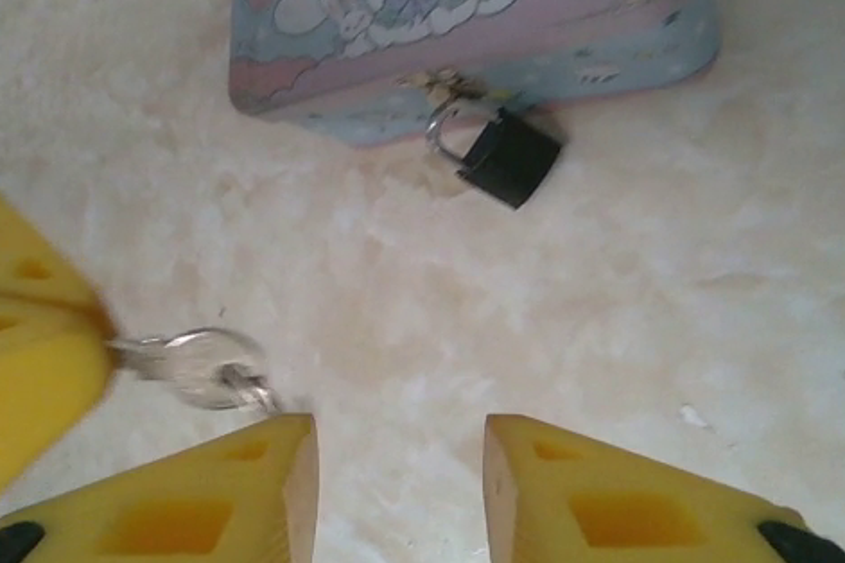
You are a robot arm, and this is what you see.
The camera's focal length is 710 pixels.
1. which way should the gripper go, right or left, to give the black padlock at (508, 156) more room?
left
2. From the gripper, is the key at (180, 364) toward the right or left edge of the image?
left
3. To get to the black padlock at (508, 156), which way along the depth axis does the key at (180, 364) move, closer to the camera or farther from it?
farther
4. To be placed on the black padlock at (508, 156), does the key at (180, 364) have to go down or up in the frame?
up
